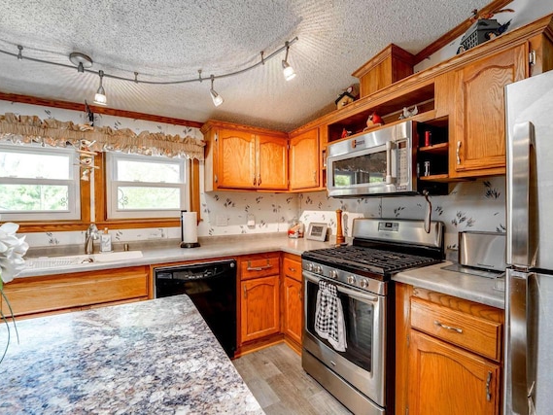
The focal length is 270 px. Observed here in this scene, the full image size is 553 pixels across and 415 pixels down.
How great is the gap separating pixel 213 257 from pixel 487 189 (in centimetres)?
202

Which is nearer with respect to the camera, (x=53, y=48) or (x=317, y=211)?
(x=53, y=48)

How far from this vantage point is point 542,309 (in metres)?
0.83

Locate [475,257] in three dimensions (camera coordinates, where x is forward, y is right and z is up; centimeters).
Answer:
(150, 115, -29)

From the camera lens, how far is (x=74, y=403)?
53cm

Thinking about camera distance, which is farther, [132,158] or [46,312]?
[132,158]

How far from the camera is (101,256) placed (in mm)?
2355

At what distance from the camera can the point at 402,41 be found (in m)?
1.71

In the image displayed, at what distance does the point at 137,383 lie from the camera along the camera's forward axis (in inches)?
23.3

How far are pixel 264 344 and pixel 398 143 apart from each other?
2104 millimetres

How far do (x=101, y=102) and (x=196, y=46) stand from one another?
2.33 ft

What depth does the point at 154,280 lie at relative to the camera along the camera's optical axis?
6.79 ft

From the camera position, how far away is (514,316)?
2.91 feet

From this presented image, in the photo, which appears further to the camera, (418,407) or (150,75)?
(150,75)

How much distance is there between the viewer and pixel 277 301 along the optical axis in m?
2.55

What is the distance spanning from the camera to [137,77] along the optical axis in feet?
6.64

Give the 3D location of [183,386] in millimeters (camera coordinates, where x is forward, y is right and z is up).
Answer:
(575, -198, -381)

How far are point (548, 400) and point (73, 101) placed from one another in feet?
11.4

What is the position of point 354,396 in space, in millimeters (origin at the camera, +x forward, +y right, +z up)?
(1650, 488, -1178)

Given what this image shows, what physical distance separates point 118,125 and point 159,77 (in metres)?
0.86

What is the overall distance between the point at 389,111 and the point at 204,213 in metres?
2.06

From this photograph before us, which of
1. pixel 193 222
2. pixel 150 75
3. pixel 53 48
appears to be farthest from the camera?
pixel 193 222

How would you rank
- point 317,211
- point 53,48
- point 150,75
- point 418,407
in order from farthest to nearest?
1. point 317,211
2. point 150,75
3. point 53,48
4. point 418,407
